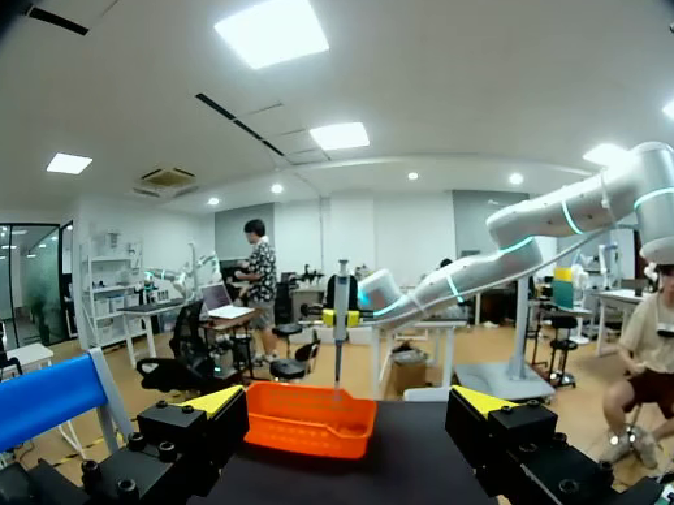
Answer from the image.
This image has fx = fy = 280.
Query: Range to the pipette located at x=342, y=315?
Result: around 481 millimetres
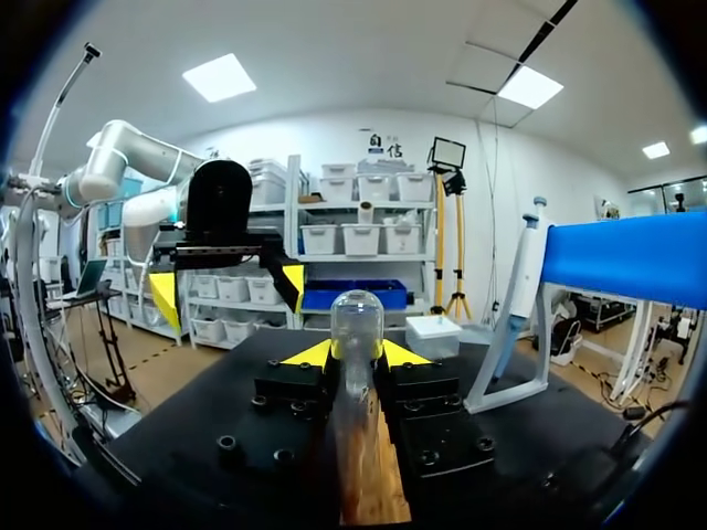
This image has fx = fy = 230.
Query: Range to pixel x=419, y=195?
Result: around 1786 millimetres
